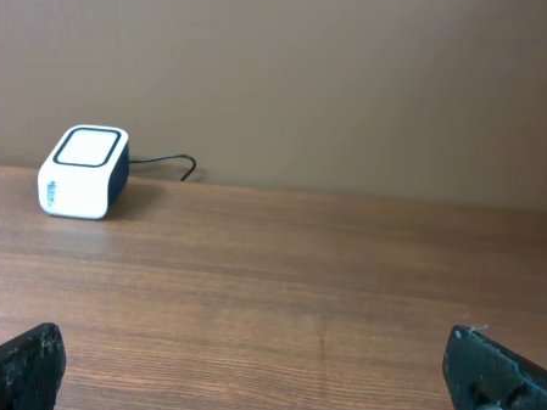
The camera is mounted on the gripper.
Q: Camera distance of the spot at pixel x=124, y=307? In cm, please. Answer in JSON.
A: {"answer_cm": 36.1}
Q: In this picture, how far from the camera is the spot at pixel x=185, y=124? In cm, please. Answer in JSON.
A: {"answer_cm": 60.7}
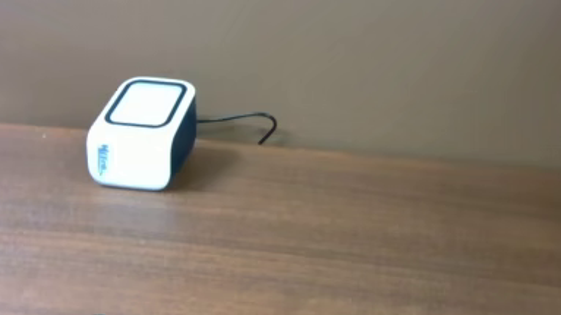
Q: Camera distance of the spot at pixel x=548, y=18? In cm, please. Answer in JSON.
A: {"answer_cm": 53.5}
Q: In this picture, how far from the camera is the spot at pixel x=242, y=60? In cm, please. Answer in JSON.
A: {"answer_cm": 62.2}
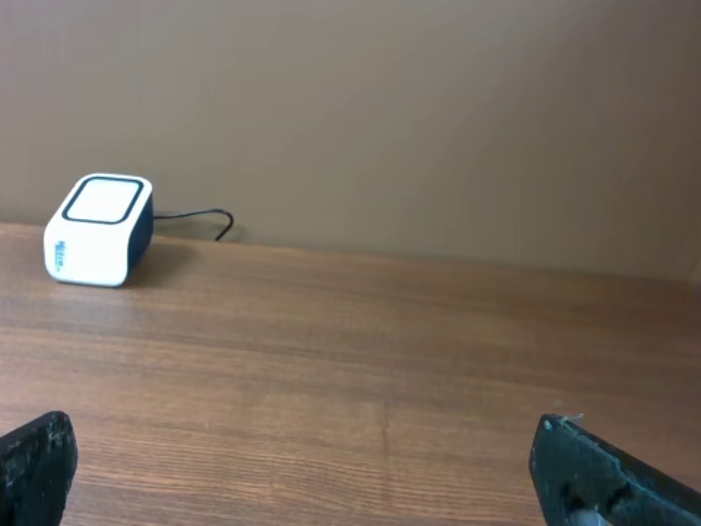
Q: Camera distance of the spot at pixel x=542, y=363? In cm, please. Answer in JSON.
A: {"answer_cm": 46.7}
Q: In this picture, how far from the camera is the spot at pixel x=173, y=418? In cm, please. Answer in JSON.
A: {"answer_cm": 33.1}
